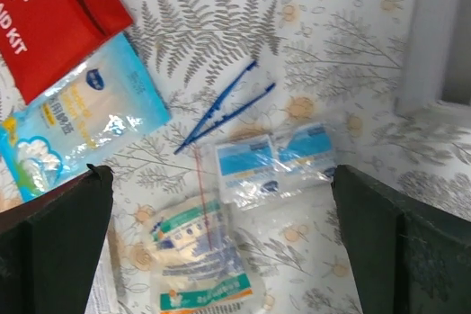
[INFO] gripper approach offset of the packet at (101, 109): 6.5 inches
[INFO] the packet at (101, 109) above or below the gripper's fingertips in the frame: above
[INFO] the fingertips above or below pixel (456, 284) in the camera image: above
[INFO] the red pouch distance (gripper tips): 11.4 inches
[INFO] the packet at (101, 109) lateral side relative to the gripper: left
